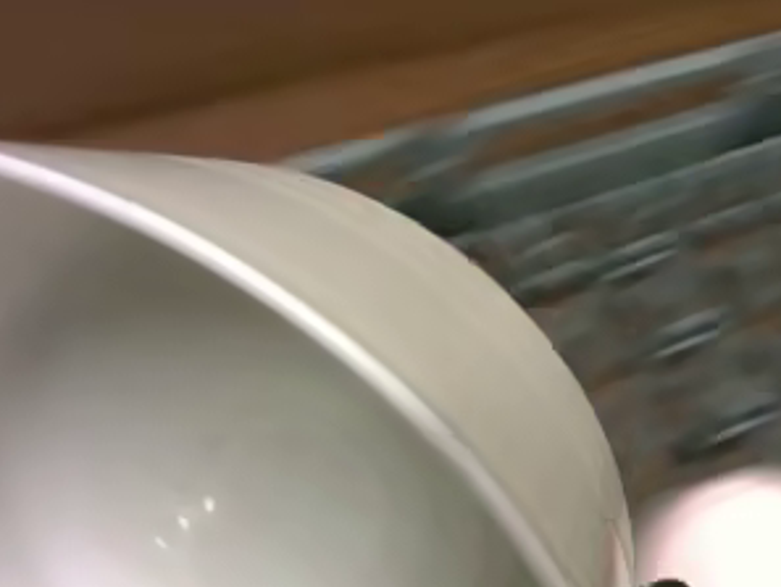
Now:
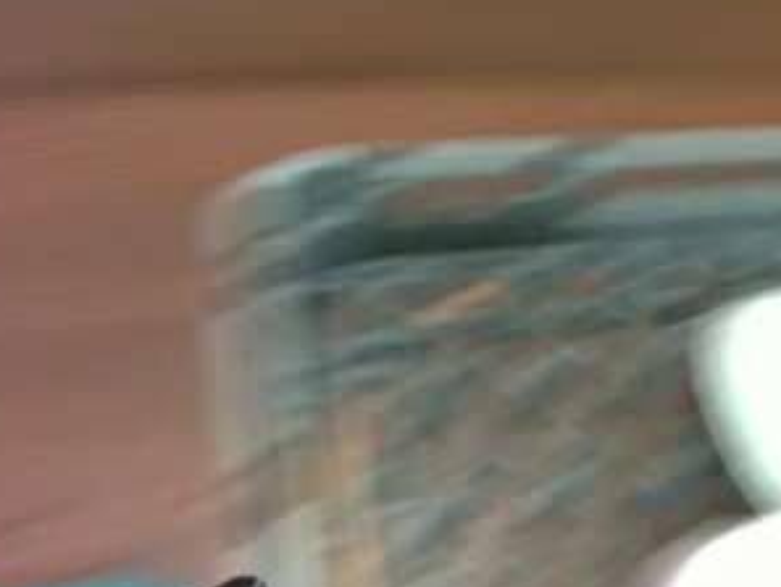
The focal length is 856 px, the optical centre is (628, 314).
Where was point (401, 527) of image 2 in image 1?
hidden
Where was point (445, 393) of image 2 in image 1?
hidden
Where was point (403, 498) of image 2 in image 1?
hidden
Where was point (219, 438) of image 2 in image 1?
hidden
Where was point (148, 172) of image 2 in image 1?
out of view
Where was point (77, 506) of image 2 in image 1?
out of view
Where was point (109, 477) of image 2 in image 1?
out of view
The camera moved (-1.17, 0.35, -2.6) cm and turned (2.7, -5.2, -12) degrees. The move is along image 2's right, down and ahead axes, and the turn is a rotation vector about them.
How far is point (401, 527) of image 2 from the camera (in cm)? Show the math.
Match in image 1: hidden, so can't triangulate
Depth by eye ≈ 40.0 cm
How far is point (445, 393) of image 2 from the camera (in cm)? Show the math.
Match in image 1: hidden, so can't triangulate
Depth by eye ≈ 43.1 cm
